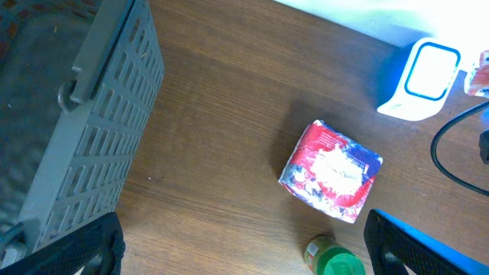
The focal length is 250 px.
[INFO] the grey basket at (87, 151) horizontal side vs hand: left
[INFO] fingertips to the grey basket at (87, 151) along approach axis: 11.0 centimeters
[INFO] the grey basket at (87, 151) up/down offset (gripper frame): 2.9 centimeters down
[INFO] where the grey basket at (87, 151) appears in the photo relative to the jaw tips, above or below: above
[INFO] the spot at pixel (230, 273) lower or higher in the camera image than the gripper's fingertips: lower
